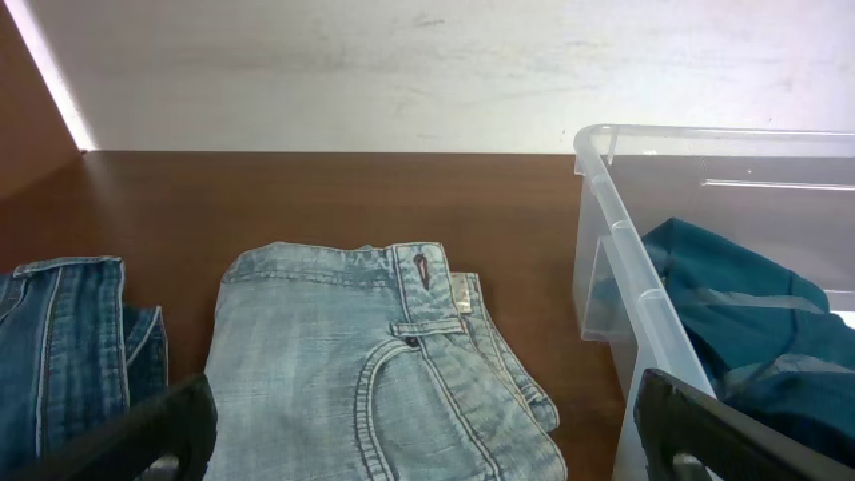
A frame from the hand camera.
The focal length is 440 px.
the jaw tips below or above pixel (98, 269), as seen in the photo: below
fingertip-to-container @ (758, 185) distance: 13.4 in
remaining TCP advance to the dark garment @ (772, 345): 4.2 in
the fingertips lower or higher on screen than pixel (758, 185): lower
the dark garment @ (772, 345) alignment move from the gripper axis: right by 7.1 in / down by 2.9 in
